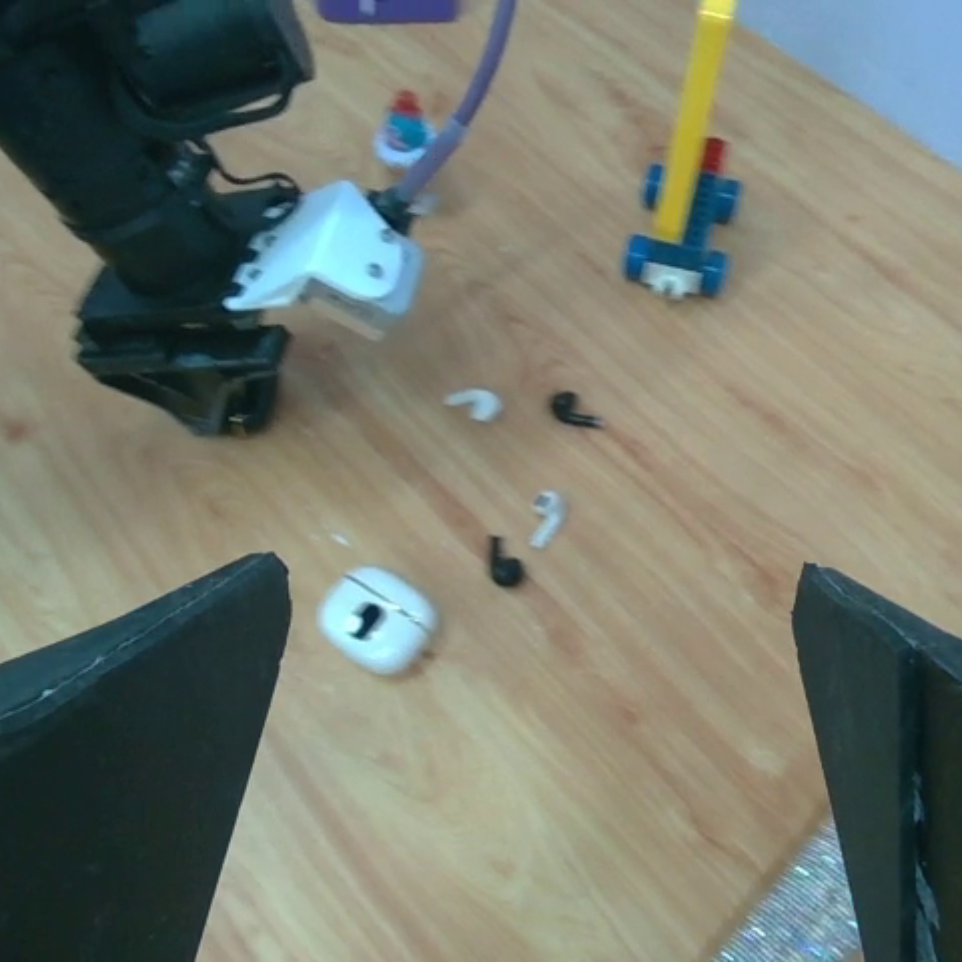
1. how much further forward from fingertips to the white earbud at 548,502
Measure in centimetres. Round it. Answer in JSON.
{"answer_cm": 21}
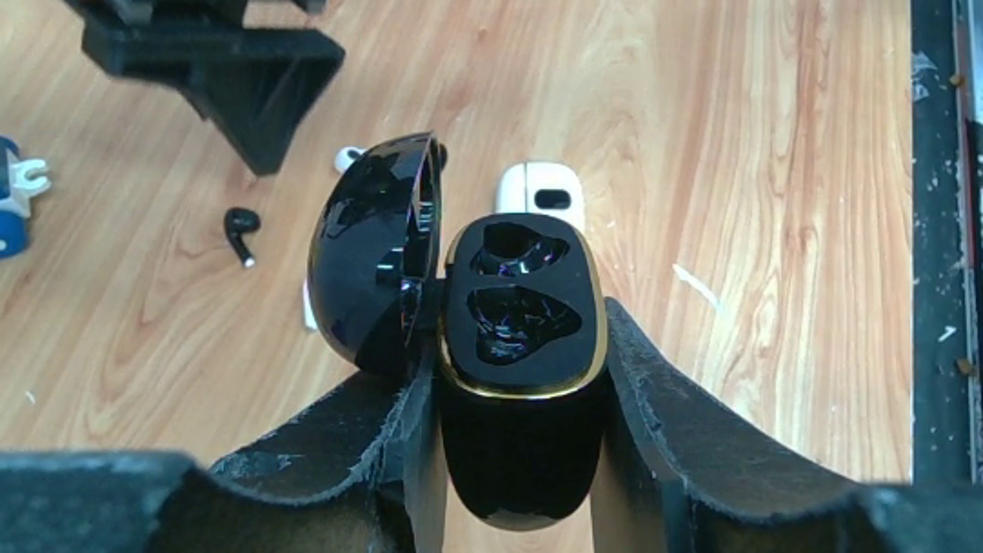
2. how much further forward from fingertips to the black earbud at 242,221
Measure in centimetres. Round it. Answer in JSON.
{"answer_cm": 17}
